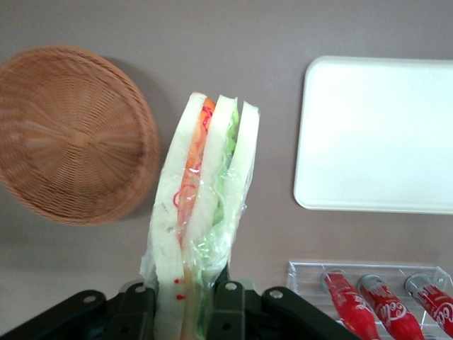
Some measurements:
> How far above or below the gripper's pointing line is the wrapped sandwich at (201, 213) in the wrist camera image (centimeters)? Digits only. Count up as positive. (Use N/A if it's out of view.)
3.9
